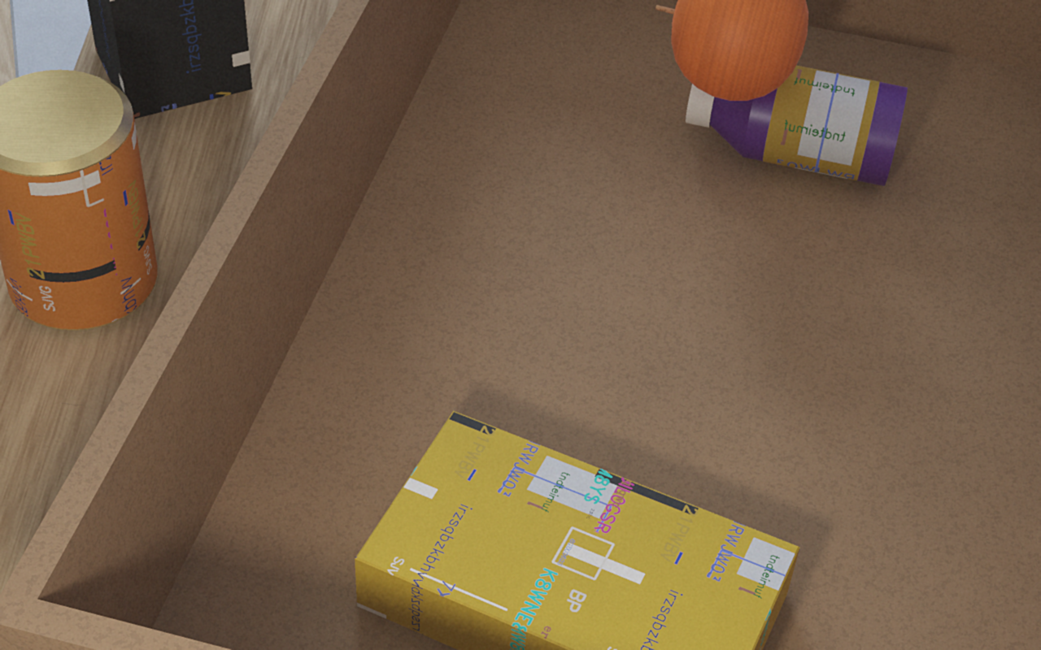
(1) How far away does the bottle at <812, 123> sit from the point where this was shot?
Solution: 91.5 centimetres
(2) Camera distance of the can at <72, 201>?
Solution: 78.9 centimetres
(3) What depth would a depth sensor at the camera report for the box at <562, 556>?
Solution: 72.6 centimetres
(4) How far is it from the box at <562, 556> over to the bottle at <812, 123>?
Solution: 30.9 centimetres
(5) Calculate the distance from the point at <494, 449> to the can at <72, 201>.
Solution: 22.4 centimetres
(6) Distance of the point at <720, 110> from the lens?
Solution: 93.3 centimetres
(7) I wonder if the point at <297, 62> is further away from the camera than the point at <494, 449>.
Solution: yes
